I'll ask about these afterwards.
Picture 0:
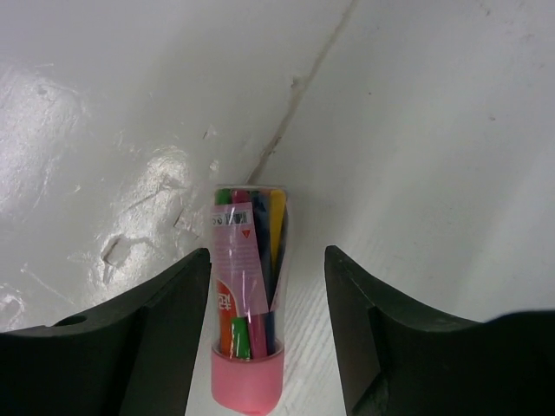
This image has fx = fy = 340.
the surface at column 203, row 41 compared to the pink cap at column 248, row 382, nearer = pink cap at column 248, row 382
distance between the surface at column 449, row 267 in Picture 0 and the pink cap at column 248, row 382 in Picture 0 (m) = 0.144
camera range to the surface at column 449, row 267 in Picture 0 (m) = 0.221
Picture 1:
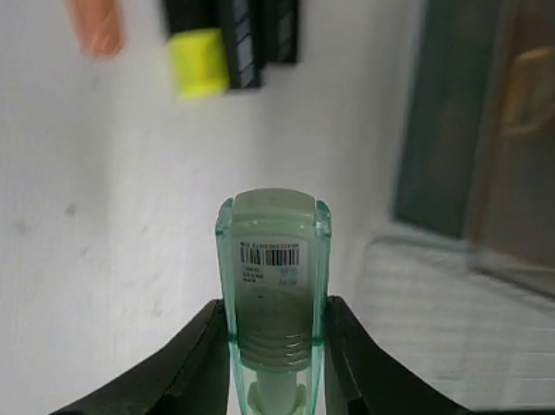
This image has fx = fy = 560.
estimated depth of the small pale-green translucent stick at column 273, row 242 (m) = 0.129
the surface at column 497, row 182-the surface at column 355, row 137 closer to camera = surface at column 497, row 182
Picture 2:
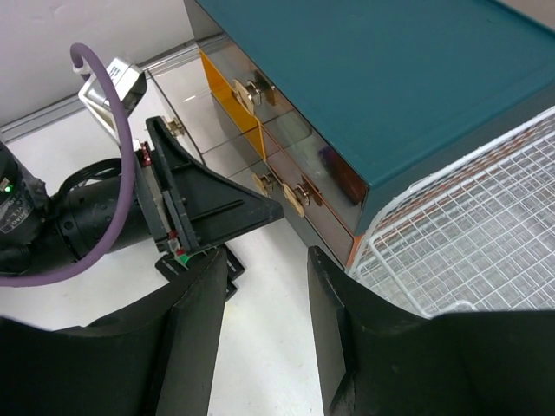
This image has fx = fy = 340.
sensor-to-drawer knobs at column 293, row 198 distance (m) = 0.346
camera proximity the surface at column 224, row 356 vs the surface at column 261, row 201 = surface at column 261, row 201
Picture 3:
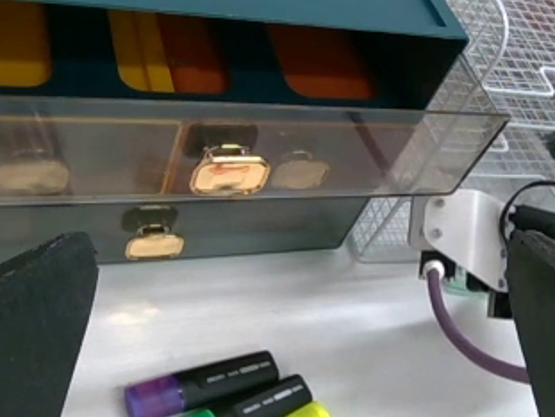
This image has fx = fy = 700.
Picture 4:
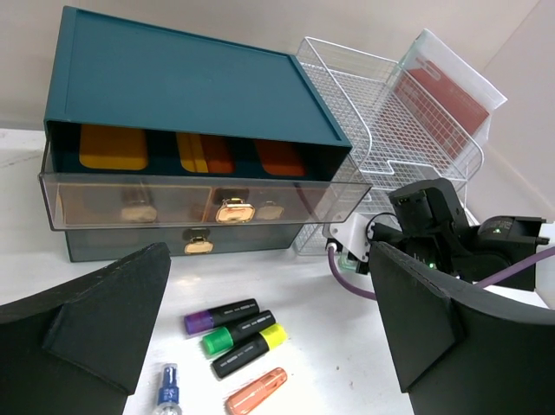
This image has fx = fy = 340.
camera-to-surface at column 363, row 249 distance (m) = 0.477
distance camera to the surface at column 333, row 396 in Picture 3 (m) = 0.505
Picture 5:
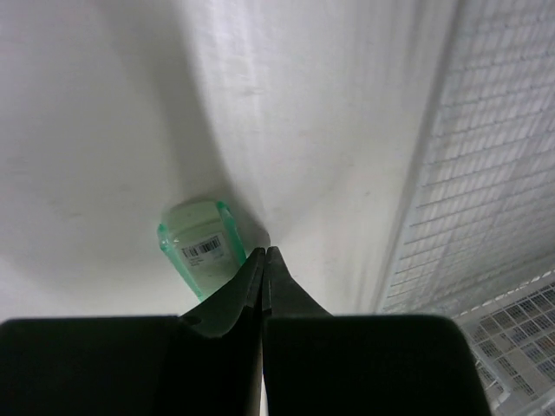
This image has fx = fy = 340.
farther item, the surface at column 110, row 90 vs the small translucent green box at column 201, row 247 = small translucent green box at column 201, row 247
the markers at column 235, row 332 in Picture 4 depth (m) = 0.445
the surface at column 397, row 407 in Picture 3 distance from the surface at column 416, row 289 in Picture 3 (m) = 0.112
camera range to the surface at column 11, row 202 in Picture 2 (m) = 0.190
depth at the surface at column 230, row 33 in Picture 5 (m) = 0.089
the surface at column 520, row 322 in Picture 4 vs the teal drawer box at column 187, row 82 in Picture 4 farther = teal drawer box at column 187, row 82 in Picture 4
